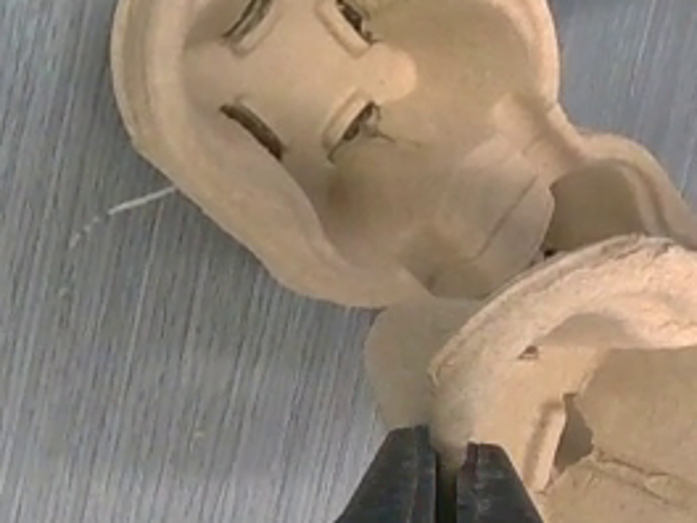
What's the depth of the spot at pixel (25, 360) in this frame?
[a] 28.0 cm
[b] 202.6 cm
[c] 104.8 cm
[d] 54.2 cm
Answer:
a
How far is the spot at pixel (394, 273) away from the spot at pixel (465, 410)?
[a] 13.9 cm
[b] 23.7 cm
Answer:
a
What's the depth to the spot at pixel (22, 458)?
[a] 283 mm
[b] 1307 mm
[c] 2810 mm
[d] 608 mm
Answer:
a
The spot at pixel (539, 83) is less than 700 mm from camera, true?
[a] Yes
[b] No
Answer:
a
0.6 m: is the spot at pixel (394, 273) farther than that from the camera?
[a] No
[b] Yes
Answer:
a
